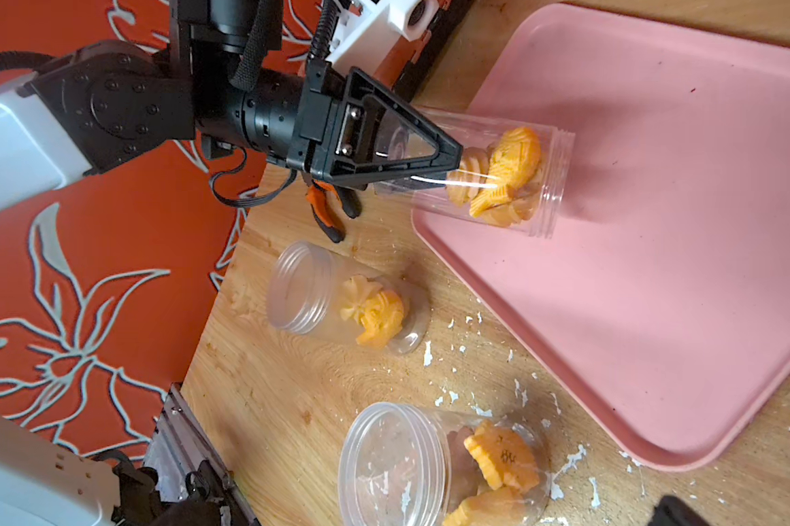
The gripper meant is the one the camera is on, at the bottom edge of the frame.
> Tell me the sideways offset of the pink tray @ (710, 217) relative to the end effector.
0.16 metres to the right to line up with the pink tray @ (710, 217).
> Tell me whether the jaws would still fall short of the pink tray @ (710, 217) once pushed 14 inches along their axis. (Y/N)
N
